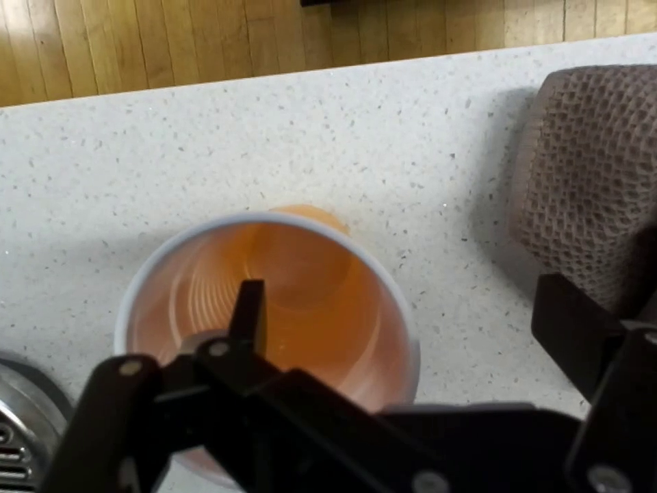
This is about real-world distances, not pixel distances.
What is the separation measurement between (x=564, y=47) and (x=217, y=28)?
995 mm

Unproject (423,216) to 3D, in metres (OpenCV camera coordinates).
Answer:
(0.049, -0.015, 0.261)

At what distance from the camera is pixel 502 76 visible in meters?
0.24

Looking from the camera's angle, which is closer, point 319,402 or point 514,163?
point 319,402

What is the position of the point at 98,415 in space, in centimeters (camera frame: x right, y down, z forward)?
(-4.3, 3.2, 9.2)

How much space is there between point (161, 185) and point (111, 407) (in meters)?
0.18

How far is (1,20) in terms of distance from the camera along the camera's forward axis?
1085 mm

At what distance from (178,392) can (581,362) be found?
4.13 inches

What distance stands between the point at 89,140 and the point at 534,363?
0.858ft

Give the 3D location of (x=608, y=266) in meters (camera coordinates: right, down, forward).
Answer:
(0.121, 0.008, 0.224)

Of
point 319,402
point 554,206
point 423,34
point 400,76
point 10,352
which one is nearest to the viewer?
point 319,402

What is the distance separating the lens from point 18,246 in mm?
262

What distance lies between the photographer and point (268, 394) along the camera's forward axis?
93 mm

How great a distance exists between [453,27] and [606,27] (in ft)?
1.02

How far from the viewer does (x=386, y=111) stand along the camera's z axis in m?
0.25

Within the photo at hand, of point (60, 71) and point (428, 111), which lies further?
point (60, 71)

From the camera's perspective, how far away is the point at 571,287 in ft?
0.49

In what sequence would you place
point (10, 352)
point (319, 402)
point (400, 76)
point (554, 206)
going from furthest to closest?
point (10, 352)
point (400, 76)
point (554, 206)
point (319, 402)

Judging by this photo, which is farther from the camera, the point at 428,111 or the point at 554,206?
the point at 428,111

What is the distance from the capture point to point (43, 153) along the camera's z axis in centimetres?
25.1

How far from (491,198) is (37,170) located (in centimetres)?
23.3

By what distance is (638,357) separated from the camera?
0.371 ft

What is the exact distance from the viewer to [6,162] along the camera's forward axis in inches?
9.92
